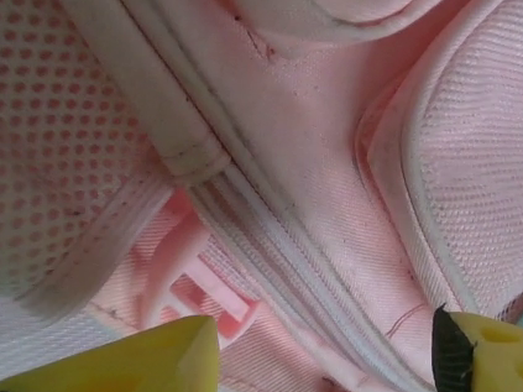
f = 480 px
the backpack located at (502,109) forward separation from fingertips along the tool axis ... 0.06 meters
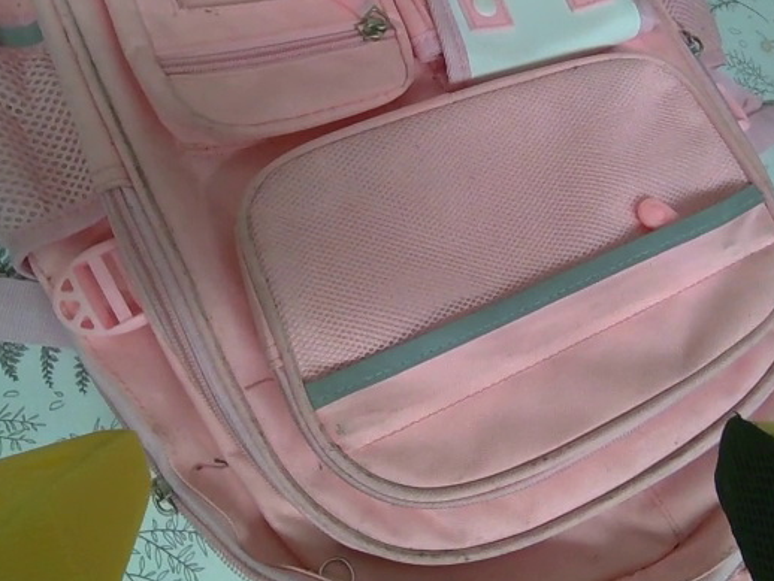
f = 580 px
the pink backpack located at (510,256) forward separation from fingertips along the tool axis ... 0.14 meters
